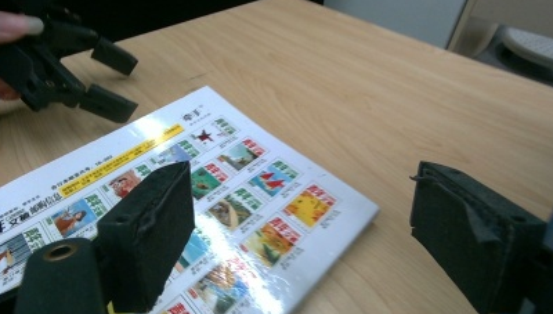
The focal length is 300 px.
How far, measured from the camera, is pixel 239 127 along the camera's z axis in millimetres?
245

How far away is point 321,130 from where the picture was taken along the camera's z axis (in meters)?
0.274

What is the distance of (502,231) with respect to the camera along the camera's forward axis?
0.201 feet

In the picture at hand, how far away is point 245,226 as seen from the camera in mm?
182

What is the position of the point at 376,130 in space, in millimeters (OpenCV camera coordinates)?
(92, -24, 275)

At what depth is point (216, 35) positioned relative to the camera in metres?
0.419

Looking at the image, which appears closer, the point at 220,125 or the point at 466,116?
the point at 220,125

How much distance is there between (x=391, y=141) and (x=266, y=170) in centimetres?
12.3

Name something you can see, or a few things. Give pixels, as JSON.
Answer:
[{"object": "cover", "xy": [197, 194]}]

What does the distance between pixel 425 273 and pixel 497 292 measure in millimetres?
133

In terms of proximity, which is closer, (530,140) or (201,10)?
(530,140)

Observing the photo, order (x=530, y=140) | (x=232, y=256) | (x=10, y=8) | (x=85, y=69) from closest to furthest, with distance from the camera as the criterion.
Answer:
(x=232, y=256) → (x=10, y=8) → (x=530, y=140) → (x=85, y=69)

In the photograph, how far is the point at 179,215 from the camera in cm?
8.3

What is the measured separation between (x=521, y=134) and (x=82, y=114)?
1.353 ft

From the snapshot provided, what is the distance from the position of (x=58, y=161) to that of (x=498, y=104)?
0.399 m

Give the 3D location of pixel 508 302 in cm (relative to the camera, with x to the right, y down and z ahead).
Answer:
(4.9, 3.1, 6.3)

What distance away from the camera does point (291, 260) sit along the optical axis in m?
0.167

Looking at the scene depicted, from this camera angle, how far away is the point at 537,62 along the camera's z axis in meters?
1.416
